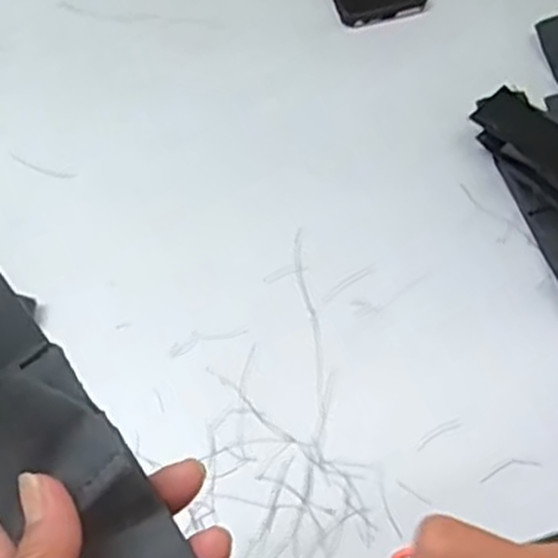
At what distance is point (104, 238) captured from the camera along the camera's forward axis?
59.7 centimetres

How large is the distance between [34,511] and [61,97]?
0.47m

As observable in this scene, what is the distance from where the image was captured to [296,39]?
2.307 feet

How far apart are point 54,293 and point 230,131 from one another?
0.634 feet

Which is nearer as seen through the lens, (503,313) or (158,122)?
(503,313)

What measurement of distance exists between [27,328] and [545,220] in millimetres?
433

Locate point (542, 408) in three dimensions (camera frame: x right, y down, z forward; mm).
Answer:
(174, 86, 545)

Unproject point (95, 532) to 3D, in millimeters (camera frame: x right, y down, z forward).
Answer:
(-60, 83, 268)

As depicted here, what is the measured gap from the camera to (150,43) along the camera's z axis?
0.70 meters

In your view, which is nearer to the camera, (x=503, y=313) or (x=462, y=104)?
(x=503, y=313)

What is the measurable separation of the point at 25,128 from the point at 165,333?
0.682 ft

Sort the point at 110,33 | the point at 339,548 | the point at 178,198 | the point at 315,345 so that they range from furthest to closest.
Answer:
1. the point at 110,33
2. the point at 178,198
3. the point at 315,345
4. the point at 339,548

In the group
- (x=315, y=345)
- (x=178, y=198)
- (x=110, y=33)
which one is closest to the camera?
(x=315, y=345)

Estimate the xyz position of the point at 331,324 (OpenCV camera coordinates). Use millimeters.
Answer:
(36, 32, 571)

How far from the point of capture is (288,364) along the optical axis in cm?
55.3

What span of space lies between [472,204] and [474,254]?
1.79 inches

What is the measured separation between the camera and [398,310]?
0.58 m

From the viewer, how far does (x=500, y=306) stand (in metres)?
0.58

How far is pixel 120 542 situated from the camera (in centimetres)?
26.6

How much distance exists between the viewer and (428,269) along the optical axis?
0.59m

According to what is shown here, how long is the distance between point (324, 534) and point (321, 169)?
27.6cm

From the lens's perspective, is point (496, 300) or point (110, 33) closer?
point (496, 300)

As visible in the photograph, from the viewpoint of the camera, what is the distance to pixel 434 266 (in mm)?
595
